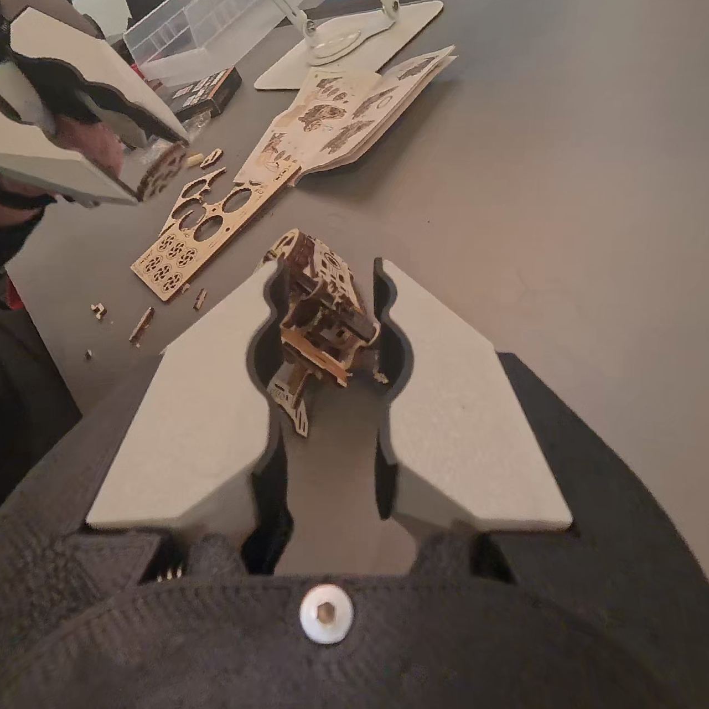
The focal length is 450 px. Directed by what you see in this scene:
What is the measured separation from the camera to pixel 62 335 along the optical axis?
1.295ft

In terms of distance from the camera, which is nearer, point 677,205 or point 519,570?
point 519,570

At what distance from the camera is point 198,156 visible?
0.491 metres

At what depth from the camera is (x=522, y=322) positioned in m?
0.219

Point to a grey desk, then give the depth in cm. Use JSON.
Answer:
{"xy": [606, 177], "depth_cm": 24.6}

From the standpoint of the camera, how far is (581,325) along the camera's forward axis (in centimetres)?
20.6

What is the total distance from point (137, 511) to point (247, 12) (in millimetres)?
841

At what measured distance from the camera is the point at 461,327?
103mm

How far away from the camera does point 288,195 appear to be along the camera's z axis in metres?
0.375

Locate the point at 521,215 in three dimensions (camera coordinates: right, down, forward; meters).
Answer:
(0.096, -0.083, 0.255)

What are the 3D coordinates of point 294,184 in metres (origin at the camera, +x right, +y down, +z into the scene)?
(-0.053, -0.152, 0.374)

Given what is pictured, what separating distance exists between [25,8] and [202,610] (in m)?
0.273

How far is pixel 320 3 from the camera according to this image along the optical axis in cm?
67.6

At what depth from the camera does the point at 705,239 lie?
0.671ft

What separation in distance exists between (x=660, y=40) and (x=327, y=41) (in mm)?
376

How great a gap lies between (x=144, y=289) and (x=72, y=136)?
165 mm

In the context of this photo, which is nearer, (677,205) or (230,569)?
(230,569)
